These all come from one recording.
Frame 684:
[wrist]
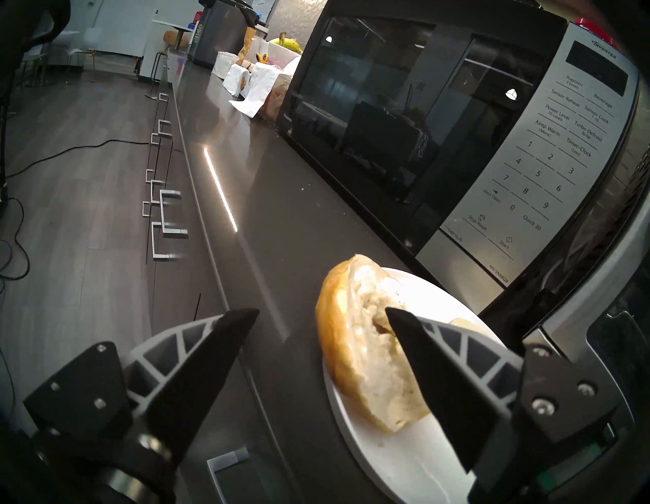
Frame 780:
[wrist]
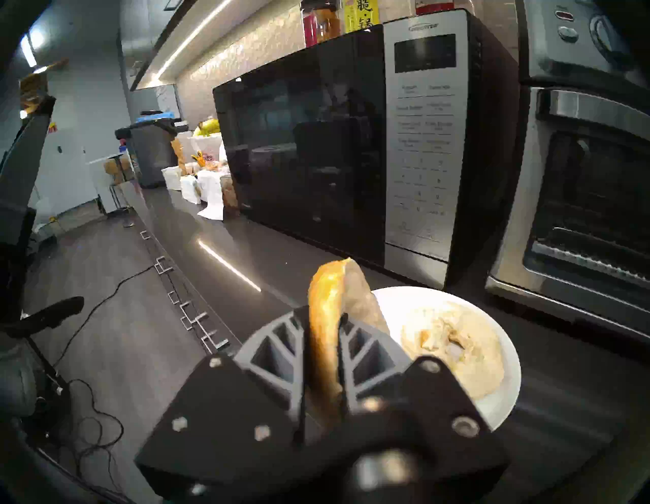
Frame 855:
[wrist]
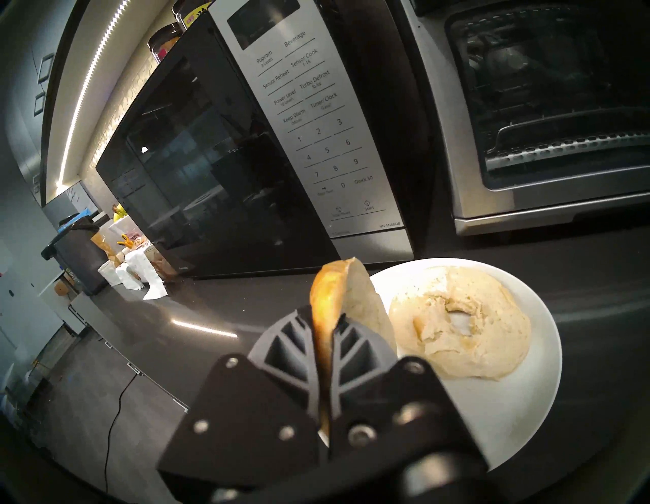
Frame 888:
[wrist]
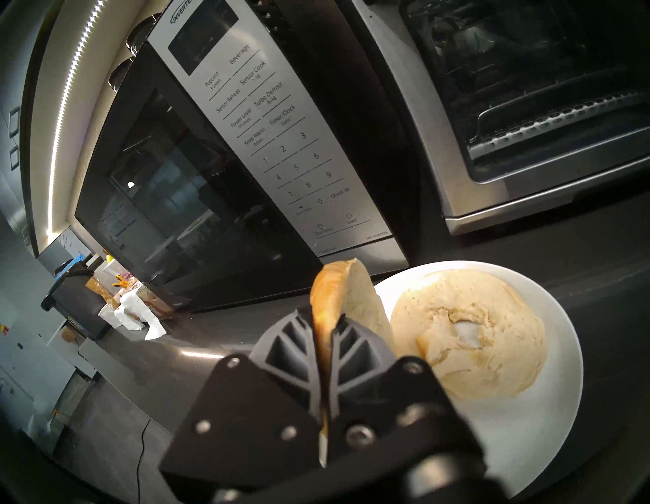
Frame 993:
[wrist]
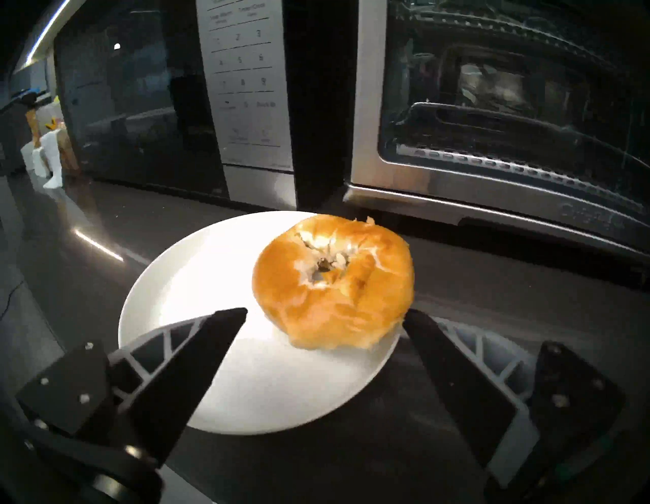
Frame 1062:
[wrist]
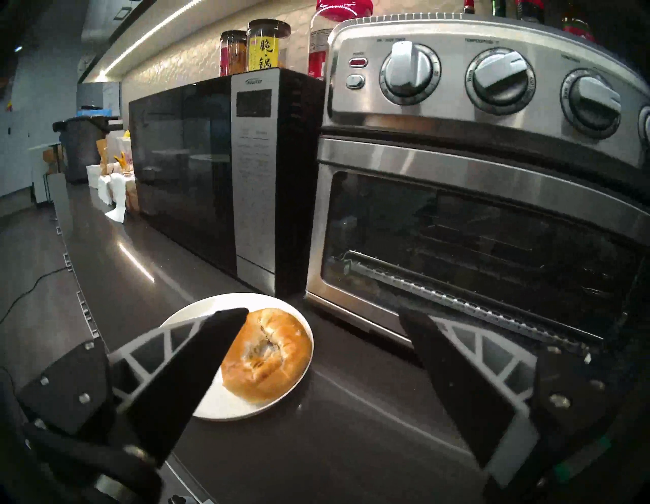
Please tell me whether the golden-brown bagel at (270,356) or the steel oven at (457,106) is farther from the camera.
golden-brown bagel

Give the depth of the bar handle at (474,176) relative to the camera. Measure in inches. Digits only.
7.3

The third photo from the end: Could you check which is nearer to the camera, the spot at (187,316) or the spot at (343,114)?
spot at (343,114)

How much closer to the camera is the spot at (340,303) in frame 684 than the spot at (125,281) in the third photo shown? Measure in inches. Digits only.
24.1

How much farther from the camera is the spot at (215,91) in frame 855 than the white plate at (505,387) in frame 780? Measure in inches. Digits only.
1.5

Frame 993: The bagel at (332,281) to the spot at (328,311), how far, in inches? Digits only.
0.6

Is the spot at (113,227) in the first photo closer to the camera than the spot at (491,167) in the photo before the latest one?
no

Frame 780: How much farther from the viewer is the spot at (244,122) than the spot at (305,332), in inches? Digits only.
13.7

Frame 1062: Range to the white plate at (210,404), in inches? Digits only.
8.3

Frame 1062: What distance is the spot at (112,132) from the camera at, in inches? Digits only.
47.8

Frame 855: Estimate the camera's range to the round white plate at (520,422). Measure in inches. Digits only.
4.3

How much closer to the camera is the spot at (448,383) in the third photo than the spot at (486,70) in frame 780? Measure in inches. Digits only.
1.8

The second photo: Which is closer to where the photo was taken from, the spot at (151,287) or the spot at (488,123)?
spot at (488,123)

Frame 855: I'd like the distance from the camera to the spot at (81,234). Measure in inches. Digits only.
38.2

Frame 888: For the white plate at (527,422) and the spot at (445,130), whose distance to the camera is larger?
spot at (445,130)

